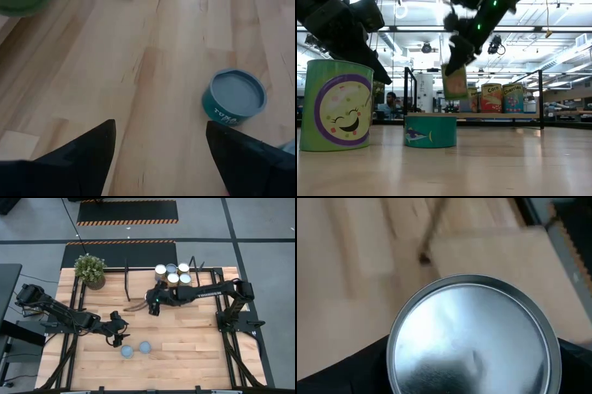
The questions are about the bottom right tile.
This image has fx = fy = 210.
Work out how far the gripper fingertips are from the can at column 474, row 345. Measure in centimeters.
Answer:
Around 2.4 centimeters.
